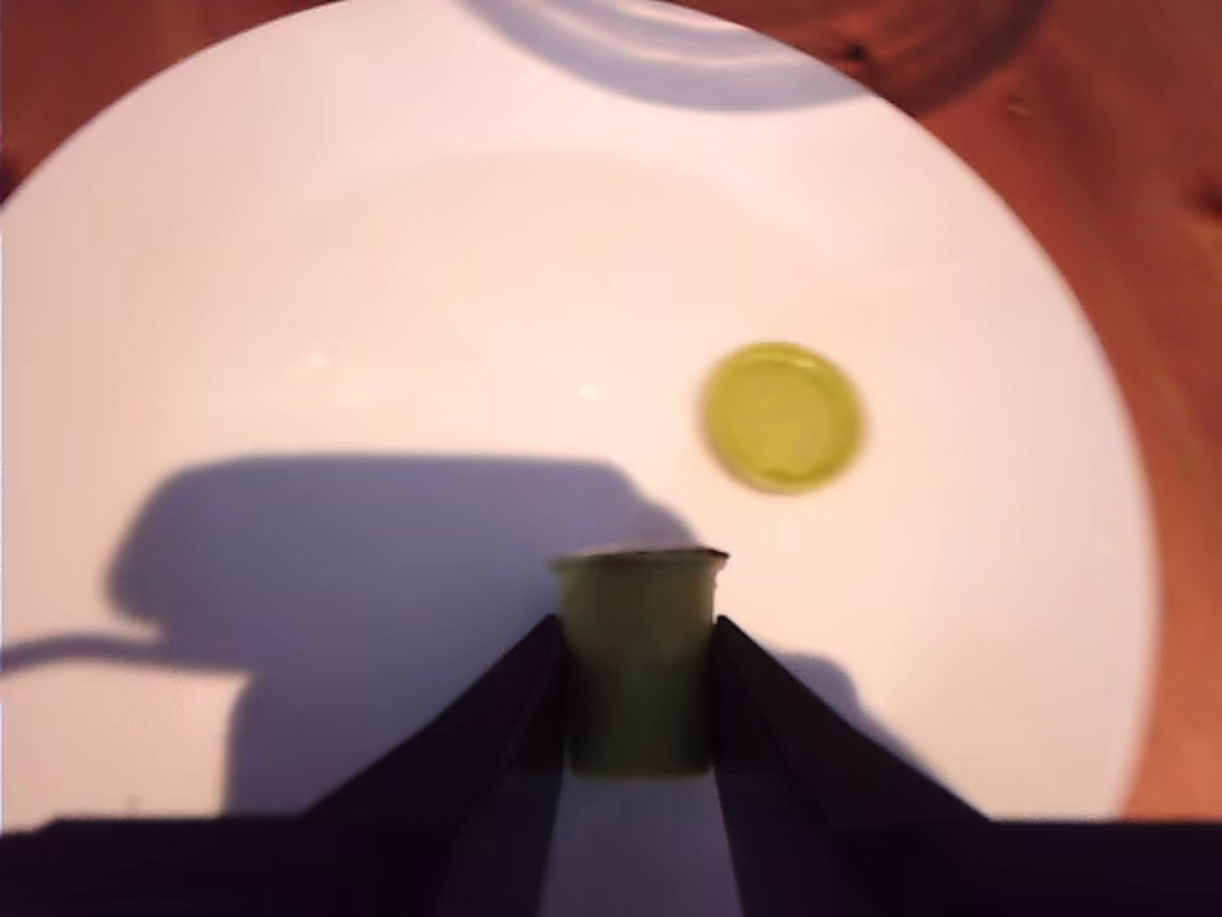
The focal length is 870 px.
The straight-line distance between the green coffee capsule @ x=634, y=650 and the small flat green disc @ x=781, y=415 is 0.067m.
The true width of the small flat green disc @ x=781, y=415 is 0.032m.
In camera coordinates, the small flat green disc @ x=781, y=415 has a depth of 0.166m.
